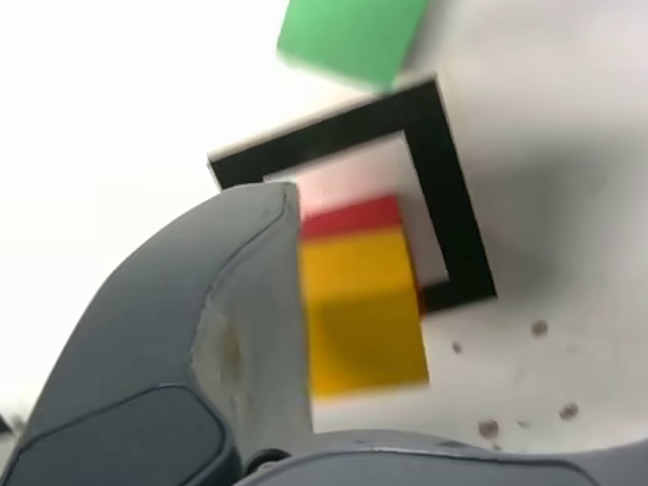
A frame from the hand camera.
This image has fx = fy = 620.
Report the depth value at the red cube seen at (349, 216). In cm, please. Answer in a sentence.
The red cube seen at (349, 216) sits 24.9 centimeters from the camera.

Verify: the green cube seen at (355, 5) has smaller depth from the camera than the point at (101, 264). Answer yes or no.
Yes.

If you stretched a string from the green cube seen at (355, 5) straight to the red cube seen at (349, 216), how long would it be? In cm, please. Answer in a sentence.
The Euclidean distance from the green cube seen at (355, 5) to the red cube seen at (349, 216) measures 8.7 centimeters.

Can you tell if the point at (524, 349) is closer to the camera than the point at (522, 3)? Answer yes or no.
No.

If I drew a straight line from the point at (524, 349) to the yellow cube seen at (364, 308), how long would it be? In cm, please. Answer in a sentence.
As the crow flies, the point at (524, 349) to the yellow cube seen at (364, 308) is 12.9 centimeters.

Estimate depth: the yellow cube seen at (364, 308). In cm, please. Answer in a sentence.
Measured from the camera, the yellow cube seen at (364, 308) is 20.0 centimeters away.

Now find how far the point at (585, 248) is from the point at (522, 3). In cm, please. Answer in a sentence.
The distance from the point at (522, 3) to the point at (585, 248) is 10.8 centimeters.

